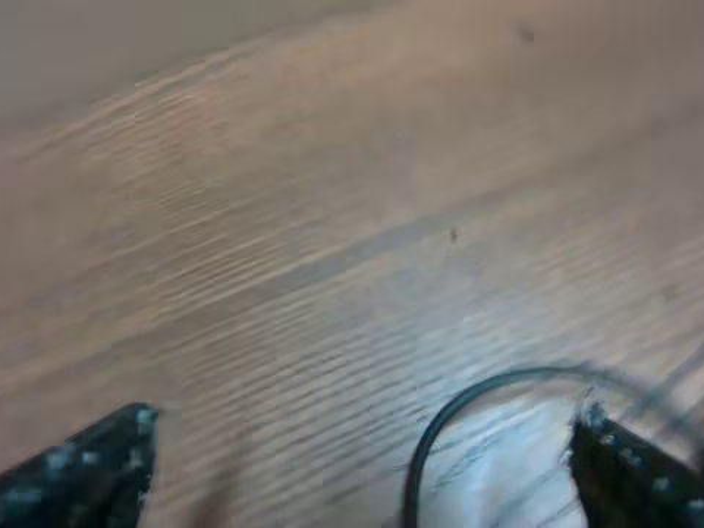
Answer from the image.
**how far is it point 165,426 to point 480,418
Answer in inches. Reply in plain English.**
The real-world distance between point 165,426 and point 480,418 is approximately 5 inches.

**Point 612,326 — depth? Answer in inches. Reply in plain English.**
From where the picture was taken, point 612,326 is about 7 inches away.

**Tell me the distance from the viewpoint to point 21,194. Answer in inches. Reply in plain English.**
Relative to the camera, point 21,194 sits at a depth of 10 inches.

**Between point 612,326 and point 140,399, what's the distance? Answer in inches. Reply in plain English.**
The distance of point 612,326 from point 140,399 is about 7 inches.

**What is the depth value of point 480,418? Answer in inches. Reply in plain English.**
Point 480,418 has a depth from the camera of 7 inches.

